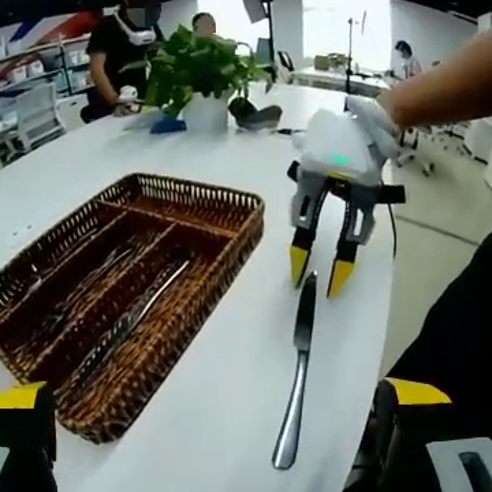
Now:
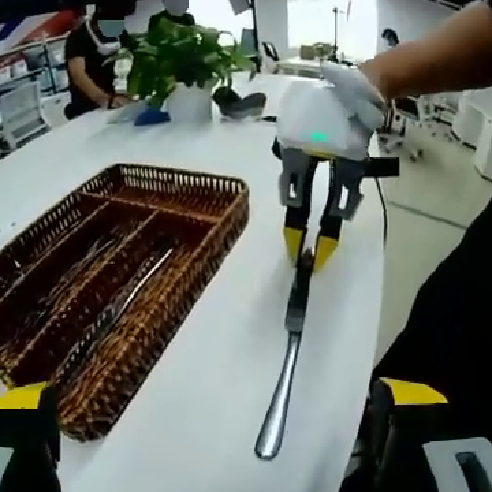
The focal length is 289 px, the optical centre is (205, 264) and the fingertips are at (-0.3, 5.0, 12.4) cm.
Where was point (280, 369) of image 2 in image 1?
[291, 387]
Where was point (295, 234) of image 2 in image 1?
[302, 254]
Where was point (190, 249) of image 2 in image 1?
[206, 262]
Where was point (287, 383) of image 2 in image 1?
[298, 400]
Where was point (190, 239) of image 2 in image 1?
[206, 252]
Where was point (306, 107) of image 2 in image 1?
[329, 134]
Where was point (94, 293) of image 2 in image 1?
[112, 301]
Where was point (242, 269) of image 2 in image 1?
[255, 284]
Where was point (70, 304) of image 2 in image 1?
[88, 311]
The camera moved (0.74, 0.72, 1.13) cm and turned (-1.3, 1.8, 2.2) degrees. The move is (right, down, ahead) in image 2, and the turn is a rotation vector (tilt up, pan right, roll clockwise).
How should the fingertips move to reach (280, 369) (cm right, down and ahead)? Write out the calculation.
Same point in image 1: (291, 387)
Lens distortion: too large to triangulate
Depth by eye: about 23.5 cm
Right of the camera: about 6.6 cm
Down from the camera: about 9.2 cm
From the fingertips = (right, down, depth) - fingertips = (6.6, 9.2, 23.5) - (-0.3, 5.0, 12.4) = (6.9, 4.2, 11.1) cm
Would the fingertips close on that exact spot? no
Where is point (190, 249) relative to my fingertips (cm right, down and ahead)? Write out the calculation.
Same point in image 1: (206, 262)
Lens distortion: small
With the camera's turn undone = (206, 262) rotated by (1.3, -1.8, -2.2) degrees = (197, 256)
Shift in x = 197 - 190 = 7 px, too small to triangulate
Depth by eye: about 34.9 cm
Right of the camera = (x - centre x) * depth / focal length = (190 - 205) * 34.9 / 289 = -1.8 cm
Down from the camera = (y - centre y) * depth / focal length = (249 - 264) * 34.9 / 289 = -1.8 cm
From the fingertips = (right, down, depth) - fingertips = (-1.8, -1.8, 34.9) - (-0.3, 5.0, 12.4) = (-1.5, -6.8, 22.5) cm
Would the fingertips close on that exact spot? no
